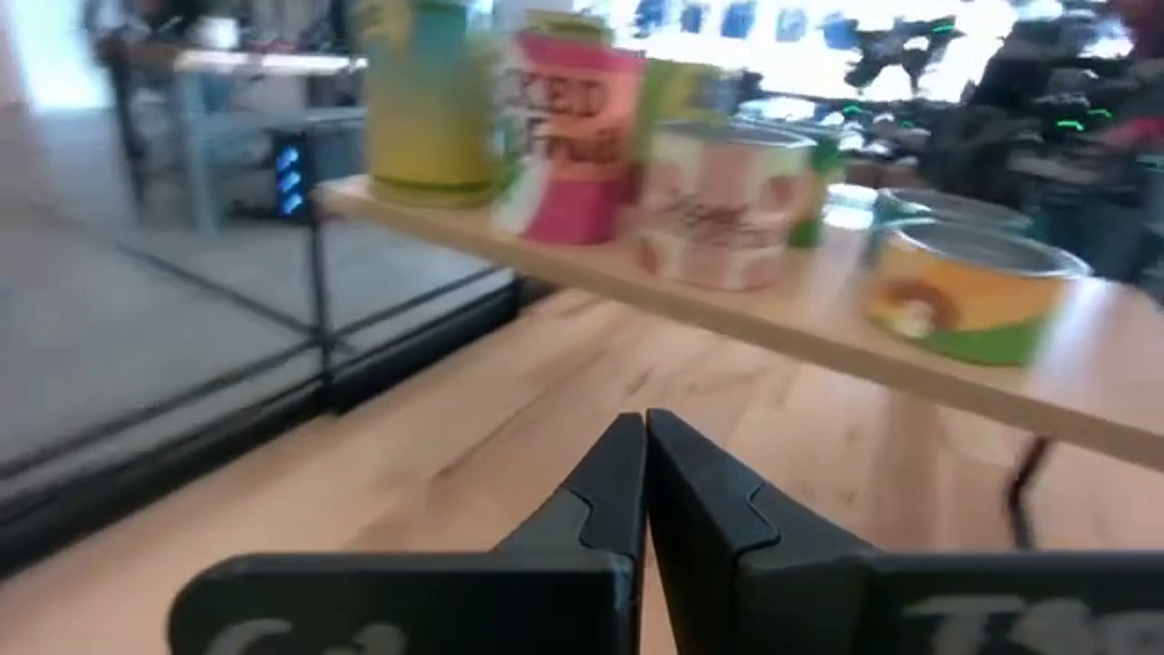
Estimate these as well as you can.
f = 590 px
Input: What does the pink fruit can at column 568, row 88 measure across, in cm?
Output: Around 5.8 cm.
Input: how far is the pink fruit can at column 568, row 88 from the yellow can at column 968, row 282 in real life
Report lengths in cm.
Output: Around 16.5 cm.
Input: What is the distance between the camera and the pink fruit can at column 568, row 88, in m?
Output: Around 0.241 m.
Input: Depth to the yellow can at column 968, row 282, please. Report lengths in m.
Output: Around 0.194 m.
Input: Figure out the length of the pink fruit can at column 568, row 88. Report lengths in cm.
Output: Around 8.3 cm.
